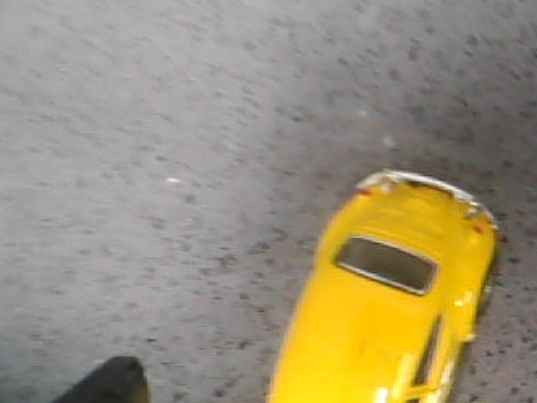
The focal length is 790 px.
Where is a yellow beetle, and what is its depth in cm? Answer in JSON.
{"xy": [384, 319], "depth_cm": 18.2}
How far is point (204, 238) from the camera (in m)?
0.242
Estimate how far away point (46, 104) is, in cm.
26.3
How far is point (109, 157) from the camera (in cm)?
25.4
